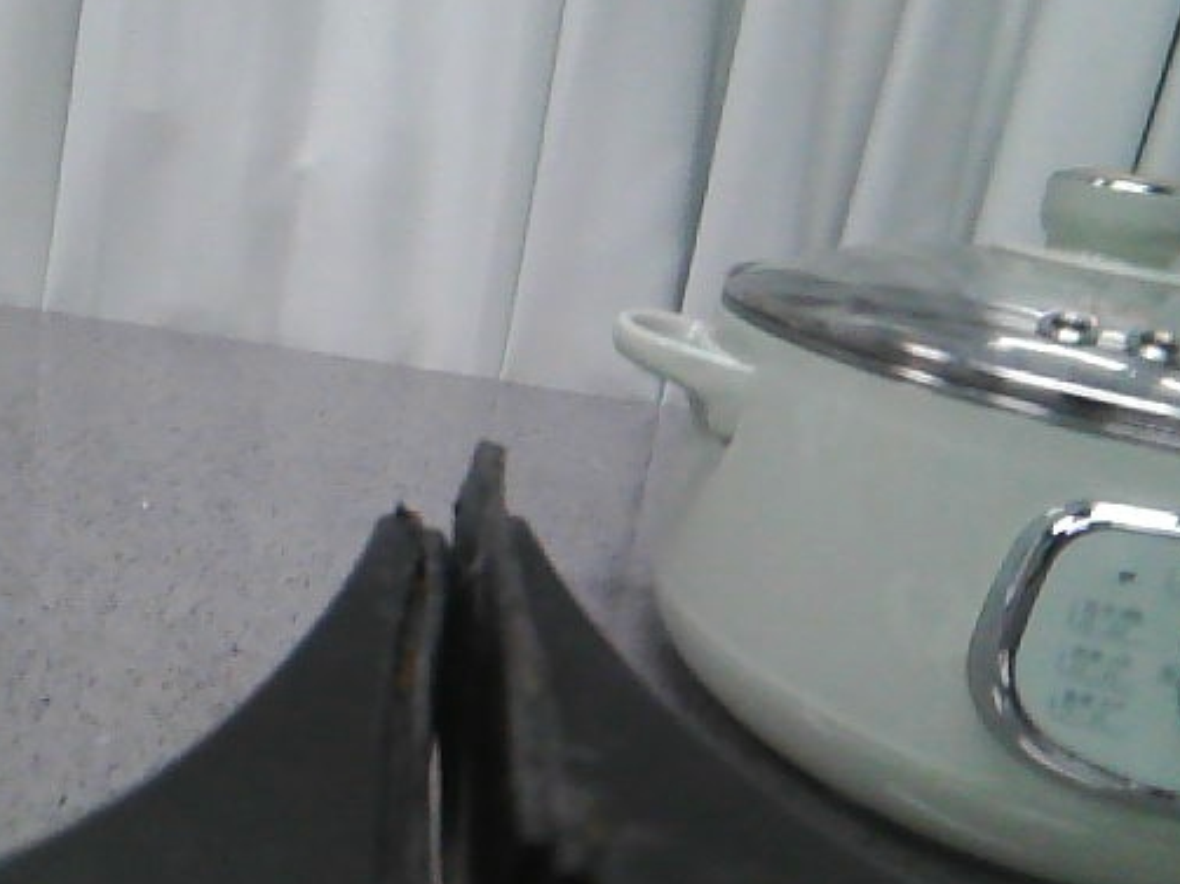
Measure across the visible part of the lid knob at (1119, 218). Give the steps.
Real size ≈ 2.8 cm
Endpoints: (1111, 258), (1129, 171)
Apparent size = sqrt((1129 - 1111)^2 + (258 - 171)^2) = 89 px
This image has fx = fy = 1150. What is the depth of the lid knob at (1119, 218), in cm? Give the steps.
Distance = focal length * real size / apparent size = 1150 * 2.8 / 89 = 36.2 cm
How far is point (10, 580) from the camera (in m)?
0.405
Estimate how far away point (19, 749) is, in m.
0.311
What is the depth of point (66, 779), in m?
0.302
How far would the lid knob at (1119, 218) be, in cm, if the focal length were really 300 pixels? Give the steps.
Distance = focal length * real size / apparent size = 300 * 2.8 / 89 = 9.4 cm
